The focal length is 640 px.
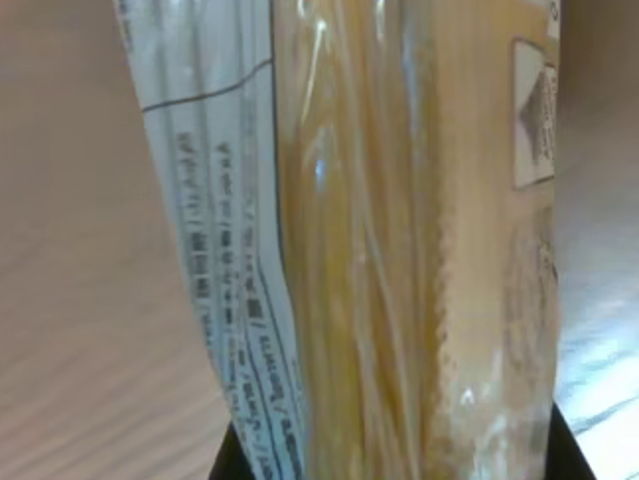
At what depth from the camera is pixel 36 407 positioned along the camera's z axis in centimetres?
16.9

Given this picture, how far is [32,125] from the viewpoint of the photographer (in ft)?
0.484

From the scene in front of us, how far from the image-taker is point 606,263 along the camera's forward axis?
121 millimetres

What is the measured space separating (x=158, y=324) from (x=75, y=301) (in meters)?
0.020

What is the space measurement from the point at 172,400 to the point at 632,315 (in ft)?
0.344

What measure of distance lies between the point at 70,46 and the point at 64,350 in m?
0.070

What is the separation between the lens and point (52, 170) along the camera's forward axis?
0.490 ft

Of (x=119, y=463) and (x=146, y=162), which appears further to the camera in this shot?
(x=119, y=463)

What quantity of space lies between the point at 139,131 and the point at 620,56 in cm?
9.8

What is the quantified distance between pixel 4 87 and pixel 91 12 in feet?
0.088

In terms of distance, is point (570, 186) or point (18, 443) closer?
point (570, 186)

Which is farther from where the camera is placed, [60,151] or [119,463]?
[119,463]

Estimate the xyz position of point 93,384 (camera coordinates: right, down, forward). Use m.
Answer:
(-0.052, 0.033, 0.163)

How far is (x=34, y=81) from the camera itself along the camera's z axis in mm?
144

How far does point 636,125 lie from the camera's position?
11.2cm

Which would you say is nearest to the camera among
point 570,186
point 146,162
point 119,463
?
point 570,186

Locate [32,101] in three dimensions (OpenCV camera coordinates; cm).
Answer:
(-6.0, -3.0, 14.6)

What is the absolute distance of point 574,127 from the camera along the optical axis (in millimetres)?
115

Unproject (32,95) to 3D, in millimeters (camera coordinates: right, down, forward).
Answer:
(-60, -31, 145)

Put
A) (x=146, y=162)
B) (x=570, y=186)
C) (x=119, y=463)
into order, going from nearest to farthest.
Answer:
(x=570, y=186) → (x=146, y=162) → (x=119, y=463)

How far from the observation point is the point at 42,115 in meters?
0.146

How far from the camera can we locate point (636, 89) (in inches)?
4.34
